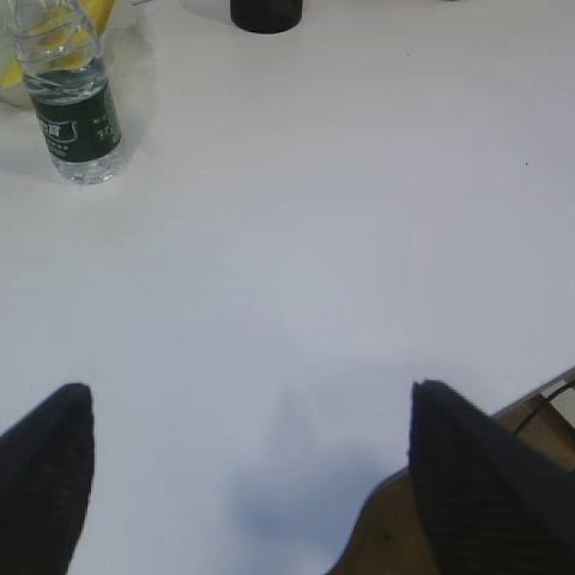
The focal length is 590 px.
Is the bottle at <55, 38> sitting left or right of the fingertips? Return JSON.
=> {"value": "left"}
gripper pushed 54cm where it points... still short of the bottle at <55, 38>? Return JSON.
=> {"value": false}
